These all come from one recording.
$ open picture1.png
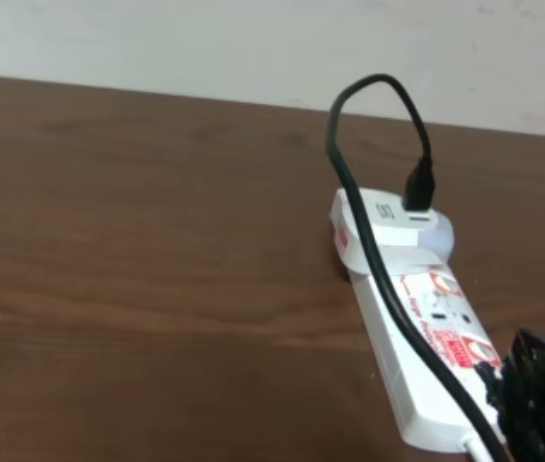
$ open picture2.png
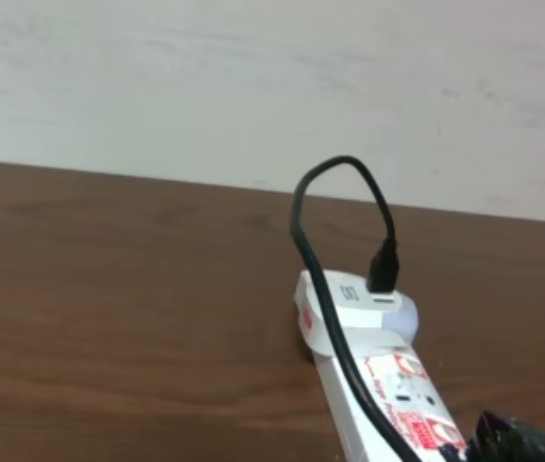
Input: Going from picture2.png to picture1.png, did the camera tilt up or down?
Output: Down
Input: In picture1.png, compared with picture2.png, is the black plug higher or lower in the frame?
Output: Higher
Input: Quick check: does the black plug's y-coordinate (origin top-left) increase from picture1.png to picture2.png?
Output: Yes
